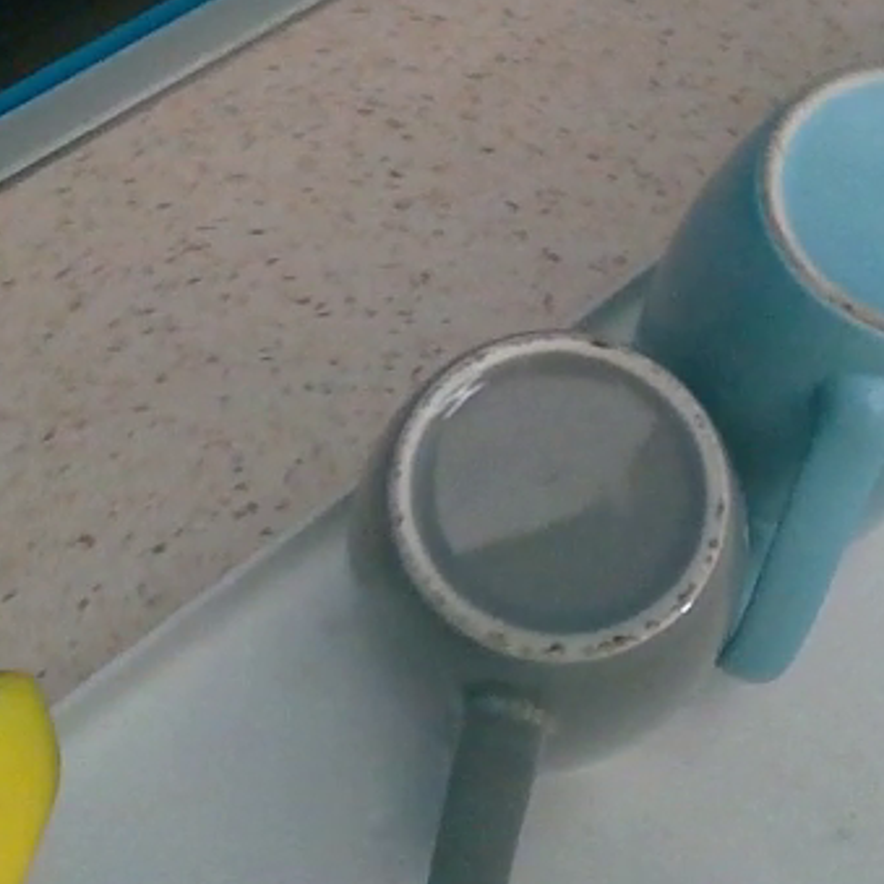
Q1. Does the gripper move away from the light-blue mug at pixel column 861, row 288 when it travels right? (Y/N)
A1. N

Q2. Considering only the image, should the white tray at pixel column 833, row 827 be slid left or right to align with the gripper?
A2. left

Q3. Starting at the light-blue mug at pixel column 861, row 288 in the picture, would you move down or up to reach the white tray at pixel column 833, row 827?
A3. down

Q4. would the gripper's fingertips end up beyond the light-blue mug at pixel column 861, row 288 after going 16 centimetres forward? (Y/N)
A4. Y

